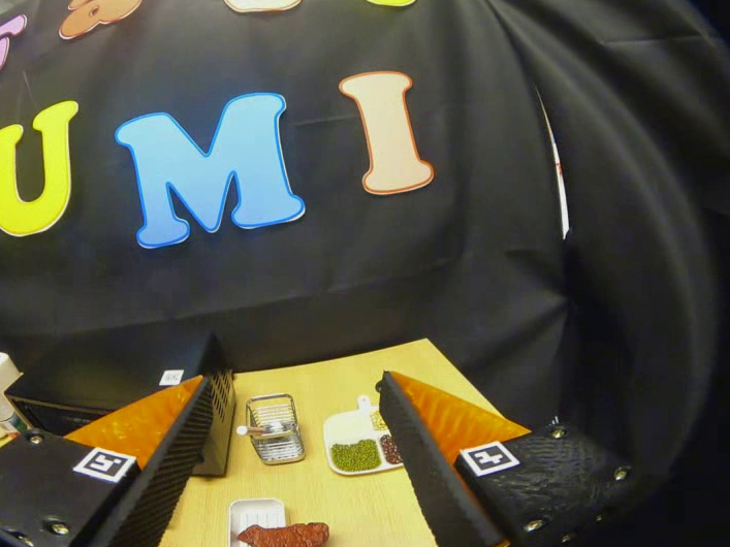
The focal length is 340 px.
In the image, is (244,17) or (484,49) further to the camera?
(484,49)

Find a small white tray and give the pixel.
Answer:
(251, 515)

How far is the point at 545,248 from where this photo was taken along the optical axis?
2.308ft

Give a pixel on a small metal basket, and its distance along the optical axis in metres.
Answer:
(274,428), 0.447 metres

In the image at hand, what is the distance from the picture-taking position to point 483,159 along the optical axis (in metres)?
0.655

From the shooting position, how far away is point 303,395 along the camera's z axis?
23.09 inches

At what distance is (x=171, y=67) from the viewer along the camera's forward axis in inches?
17.41

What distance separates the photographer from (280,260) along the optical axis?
0.620 metres

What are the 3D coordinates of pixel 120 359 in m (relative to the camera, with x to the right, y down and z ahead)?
(-0.392, 0.179, 0.421)

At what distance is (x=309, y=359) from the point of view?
0.698 meters

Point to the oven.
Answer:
(113, 384)

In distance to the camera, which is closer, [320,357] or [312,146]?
[312,146]

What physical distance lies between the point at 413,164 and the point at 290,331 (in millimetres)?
466

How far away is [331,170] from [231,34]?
39.8cm

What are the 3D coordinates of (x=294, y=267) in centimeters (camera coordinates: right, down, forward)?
(-13.6, -1.2, 63.1)

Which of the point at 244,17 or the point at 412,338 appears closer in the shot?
the point at 244,17

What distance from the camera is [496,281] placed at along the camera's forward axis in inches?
28.76

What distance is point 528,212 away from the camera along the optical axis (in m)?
0.684

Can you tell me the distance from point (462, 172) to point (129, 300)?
30.41 inches

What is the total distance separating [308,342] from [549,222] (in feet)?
2.075
